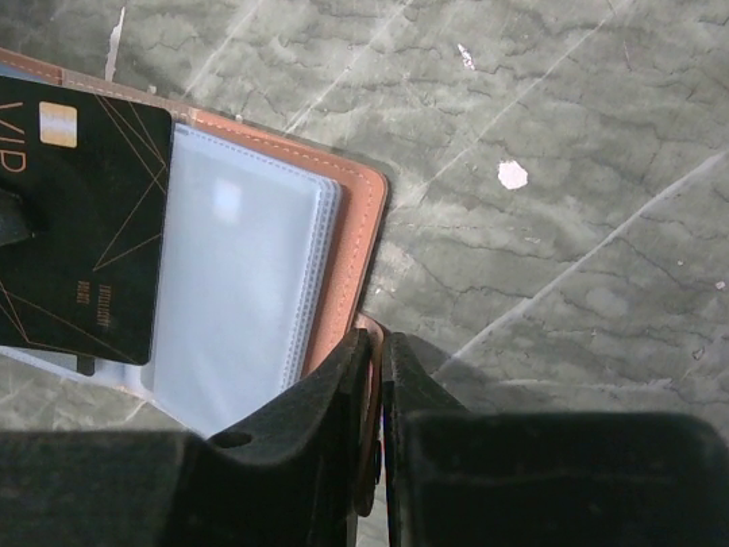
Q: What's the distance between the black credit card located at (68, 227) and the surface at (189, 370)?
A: 2.2 in
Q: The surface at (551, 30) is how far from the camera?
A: 4.6 in
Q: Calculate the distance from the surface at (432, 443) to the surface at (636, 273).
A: 4.4 in
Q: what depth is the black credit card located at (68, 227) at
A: 6.2 in
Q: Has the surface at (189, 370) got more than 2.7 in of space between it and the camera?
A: yes
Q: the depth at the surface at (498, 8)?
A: 4.7 in
